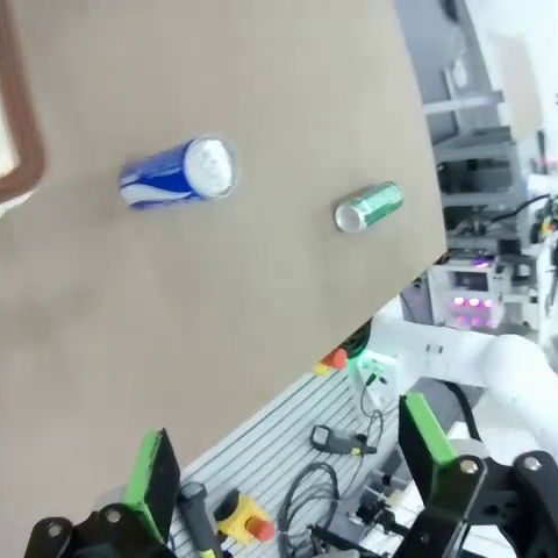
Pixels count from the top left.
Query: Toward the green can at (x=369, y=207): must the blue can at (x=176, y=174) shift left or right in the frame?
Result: right
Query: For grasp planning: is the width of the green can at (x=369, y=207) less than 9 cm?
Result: yes
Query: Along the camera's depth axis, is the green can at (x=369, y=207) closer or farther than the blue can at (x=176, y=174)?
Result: farther
